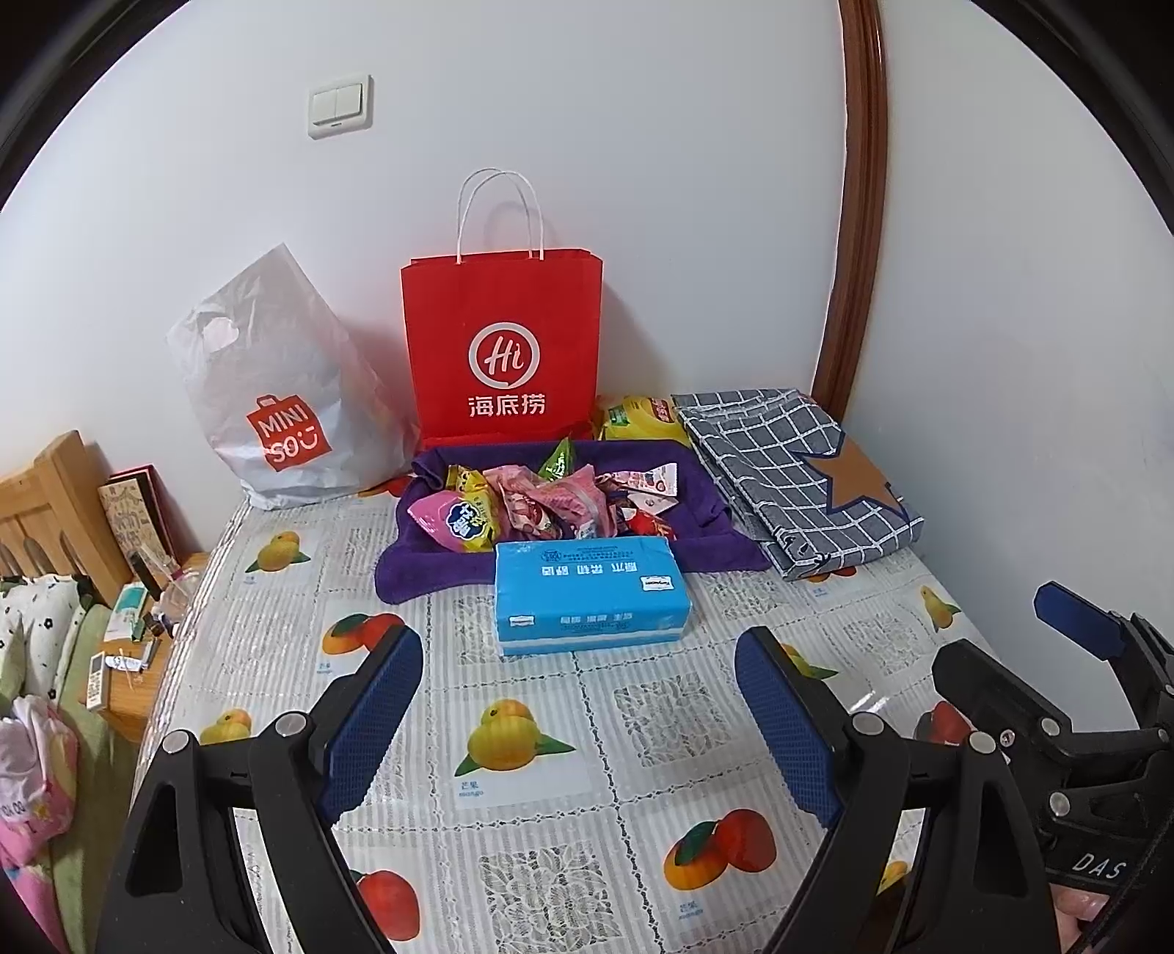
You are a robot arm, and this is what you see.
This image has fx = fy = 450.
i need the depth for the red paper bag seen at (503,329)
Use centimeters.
48.1 centimeters
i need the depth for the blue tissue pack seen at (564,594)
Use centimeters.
34.3 centimeters
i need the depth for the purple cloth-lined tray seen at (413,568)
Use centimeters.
39.6 centimeters
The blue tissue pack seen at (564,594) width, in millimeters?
92 millimeters
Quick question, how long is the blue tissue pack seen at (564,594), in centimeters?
15.0 centimeters
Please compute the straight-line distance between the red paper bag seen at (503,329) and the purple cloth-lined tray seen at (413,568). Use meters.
0.281 meters
